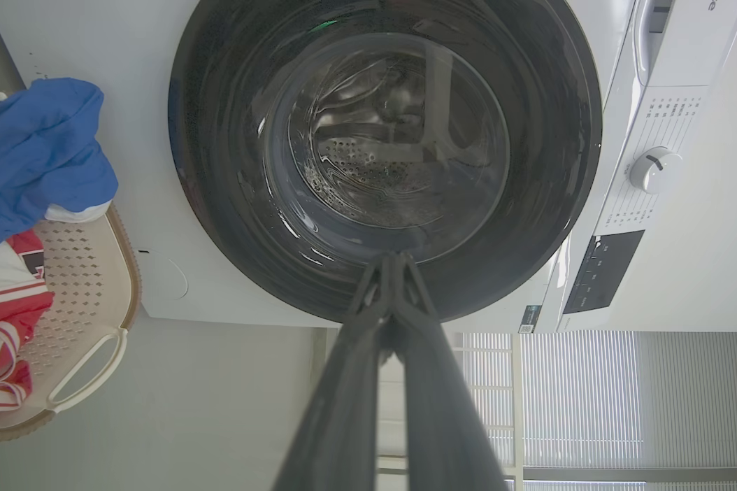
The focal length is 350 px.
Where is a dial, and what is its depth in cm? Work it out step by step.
Position in the image: (652, 170)
Edges: (645, 191), (666, 148)
Size in the image = √((666 - 645)² + (191 - 148)²) = 48 px
Real size ≈ 5.8 cm
Depth = focal length × real size / size in the image = 350 × 5.8 / 48 = 42.3 cm
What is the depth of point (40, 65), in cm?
39.1
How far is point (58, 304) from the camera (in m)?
0.439
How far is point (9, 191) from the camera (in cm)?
32.8
